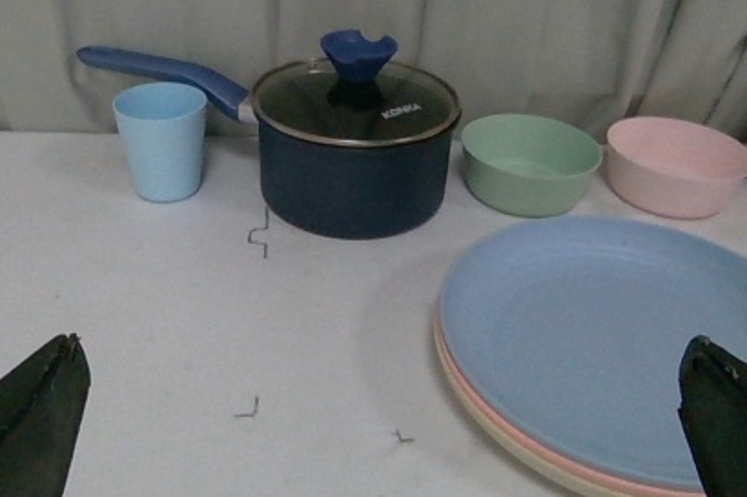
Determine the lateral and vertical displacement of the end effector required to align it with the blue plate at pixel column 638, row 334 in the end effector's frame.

right 21.0 cm, then down 24.8 cm

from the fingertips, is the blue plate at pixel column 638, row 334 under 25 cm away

no

